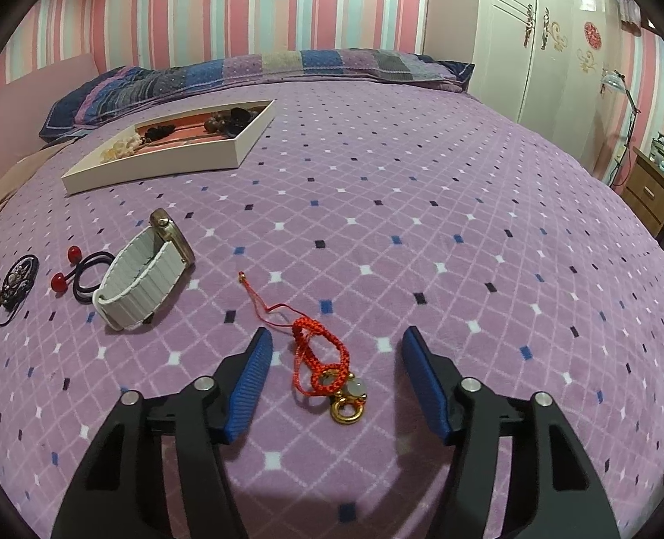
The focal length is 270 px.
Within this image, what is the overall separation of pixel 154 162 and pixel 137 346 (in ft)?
0.79

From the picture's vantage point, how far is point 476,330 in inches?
4.98

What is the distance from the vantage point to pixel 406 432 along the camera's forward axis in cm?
9.2

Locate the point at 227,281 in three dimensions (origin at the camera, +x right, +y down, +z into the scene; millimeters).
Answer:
(-62, 7, 149)

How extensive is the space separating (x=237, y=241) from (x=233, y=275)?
32mm

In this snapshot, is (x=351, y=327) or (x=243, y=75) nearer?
(x=351, y=327)

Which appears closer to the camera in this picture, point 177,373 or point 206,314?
point 177,373

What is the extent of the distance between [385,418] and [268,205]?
174mm

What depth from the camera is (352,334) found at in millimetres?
126

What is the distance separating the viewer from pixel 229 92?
0.73 m

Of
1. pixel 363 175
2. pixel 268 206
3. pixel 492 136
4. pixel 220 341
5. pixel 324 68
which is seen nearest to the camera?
pixel 220 341

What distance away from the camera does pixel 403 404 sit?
101mm

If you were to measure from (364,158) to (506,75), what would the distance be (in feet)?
4.49

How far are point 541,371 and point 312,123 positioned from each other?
1.444ft

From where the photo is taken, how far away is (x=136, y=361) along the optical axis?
4.18 inches

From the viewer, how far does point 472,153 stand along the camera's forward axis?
0.34 m

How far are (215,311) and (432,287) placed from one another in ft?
0.41

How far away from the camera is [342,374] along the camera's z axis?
9.7 centimetres

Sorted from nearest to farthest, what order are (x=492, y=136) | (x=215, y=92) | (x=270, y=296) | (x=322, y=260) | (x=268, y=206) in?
(x=270, y=296)
(x=322, y=260)
(x=268, y=206)
(x=492, y=136)
(x=215, y=92)

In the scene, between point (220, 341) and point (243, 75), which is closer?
point (220, 341)

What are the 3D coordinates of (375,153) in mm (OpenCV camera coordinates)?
(53, -141, 301)

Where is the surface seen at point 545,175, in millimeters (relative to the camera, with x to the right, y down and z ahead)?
(358, -158, 321)

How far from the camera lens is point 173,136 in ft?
1.24
